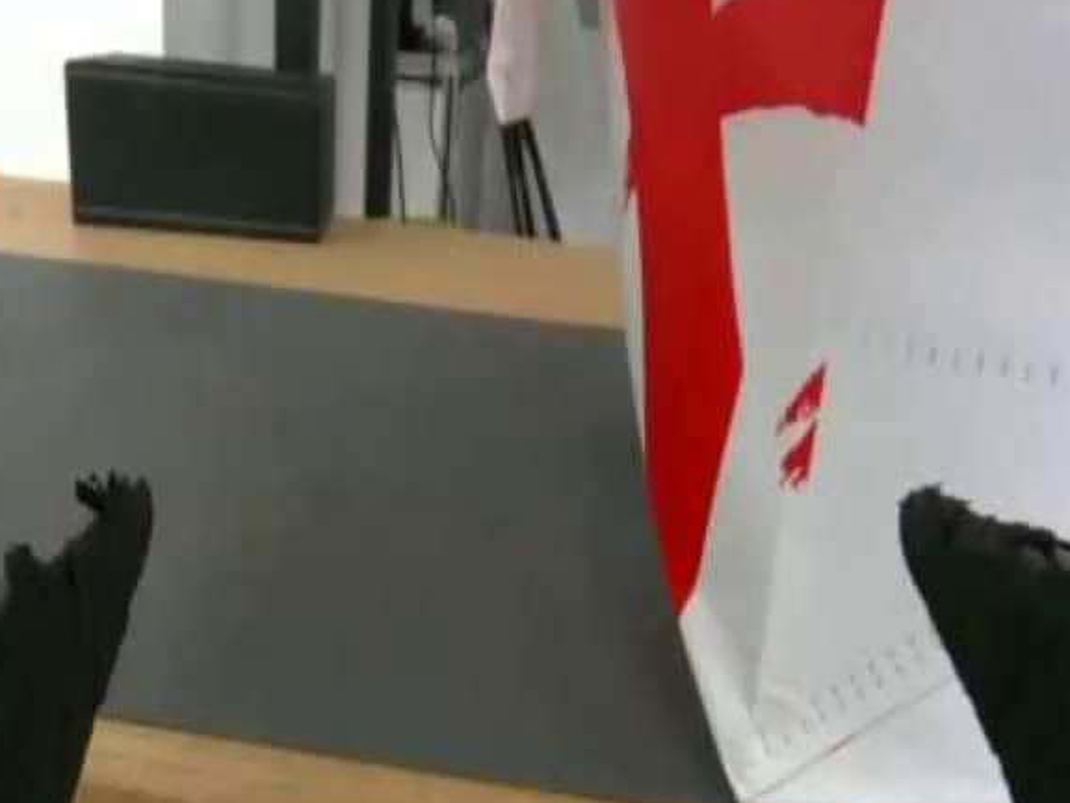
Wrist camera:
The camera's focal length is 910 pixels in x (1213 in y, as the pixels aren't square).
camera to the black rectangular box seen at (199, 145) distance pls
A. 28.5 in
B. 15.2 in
A
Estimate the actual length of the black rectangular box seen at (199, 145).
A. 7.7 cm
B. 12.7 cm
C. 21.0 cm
C
